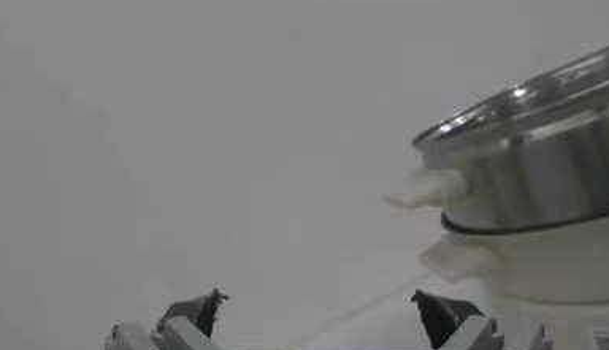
Out of the spot at pixel (145,189) and the spot at pixel (582,227), which one is the farther away? Use a full sentence. When the spot at pixel (145,189) and the spot at pixel (582,227) are compared by camera distance, the farther is the spot at pixel (145,189).
How much greater is the camera distance to the spot at pixel (213,154) than to the spot at pixel (463,225)? Use a full sentence. Relative to the spot at pixel (463,225), the spot at pixel (213,154) is further back by 11.6 inches.
does the camera sit more than 30 inches from the spot at pixel (173,216)
Yes or no? No
I'd like to know the distance between the spot at pixel (582,227) and the spot at pixel (463,225). Use a full sentence. A straight line from the spot at pixel (582,227) to the spot at pixel (463,225) would be 3.2 inches long.
What distance is the spot at pixel (363,252) from the camera at? Use a full sentence. Relative to the camera, the spot at pixel (363,252) sits at a depth of 28.2 inches.
What's the depth to the spot at pixel (30,176)? Use a full sentence. From the lens, the spot at pixel (30,176) is about 23.1 inches away.
Work out how far the spot at pixel (30,176) is from the spot at pixel (173,216). Use a full sentence. The Euclidean distance from the spot at pixel (30,176) to the spot at pixel (173,216) measures 6.6 inches.
